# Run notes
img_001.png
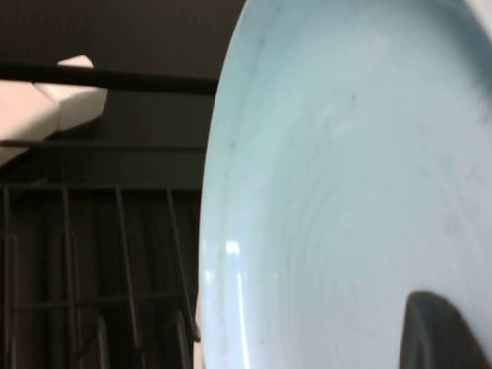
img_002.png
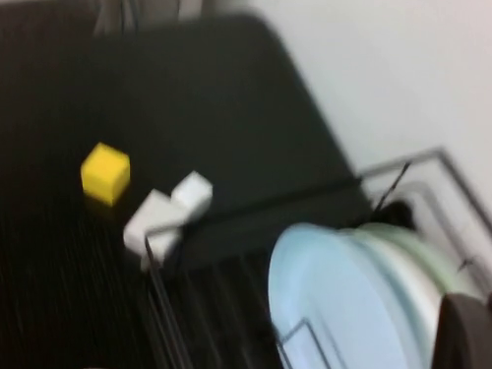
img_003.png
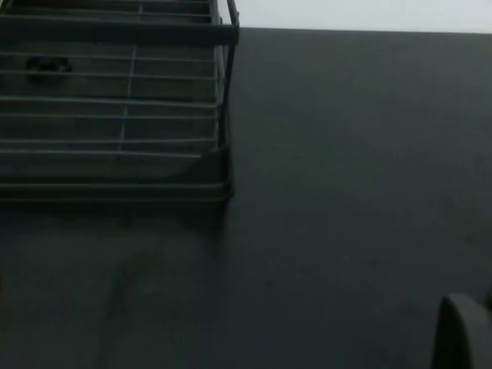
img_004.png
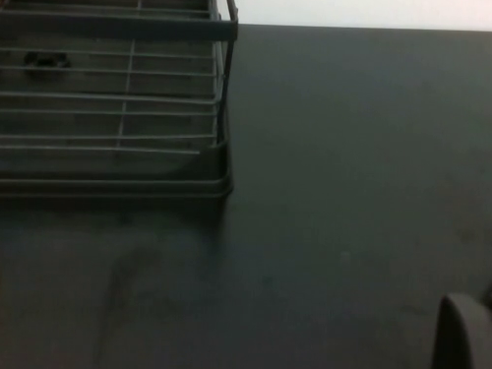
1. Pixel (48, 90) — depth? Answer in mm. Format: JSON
{"result_mm": 503}
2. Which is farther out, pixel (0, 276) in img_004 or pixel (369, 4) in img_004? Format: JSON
{"result": "pixel (369, 4) in img_004"}
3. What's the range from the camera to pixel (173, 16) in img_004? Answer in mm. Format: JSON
{"result_mm": 612}
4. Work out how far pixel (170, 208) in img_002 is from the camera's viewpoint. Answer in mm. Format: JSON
{"result_mm": 612}
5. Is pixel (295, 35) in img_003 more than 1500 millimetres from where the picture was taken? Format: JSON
{"result": false}
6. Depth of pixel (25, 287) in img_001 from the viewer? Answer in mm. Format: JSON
{"result_mm": 322}
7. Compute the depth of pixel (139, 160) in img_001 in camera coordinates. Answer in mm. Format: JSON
{"result_mm": 397}
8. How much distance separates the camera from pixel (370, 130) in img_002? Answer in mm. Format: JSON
{"result_mm": 704}
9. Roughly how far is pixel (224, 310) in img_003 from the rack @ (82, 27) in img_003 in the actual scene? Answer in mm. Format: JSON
{"result_mm": 184}
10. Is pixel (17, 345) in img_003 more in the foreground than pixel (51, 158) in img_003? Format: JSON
{"result": true}
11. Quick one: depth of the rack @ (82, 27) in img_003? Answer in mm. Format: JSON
{"result_mm": 337}
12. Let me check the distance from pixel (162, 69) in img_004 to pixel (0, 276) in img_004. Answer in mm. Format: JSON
{"result_mm": 255}
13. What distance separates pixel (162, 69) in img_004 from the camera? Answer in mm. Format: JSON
{"result_mm": 546}
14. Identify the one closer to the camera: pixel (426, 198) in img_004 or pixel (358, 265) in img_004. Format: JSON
{"result": "pixel (358, 265) in img_004"}
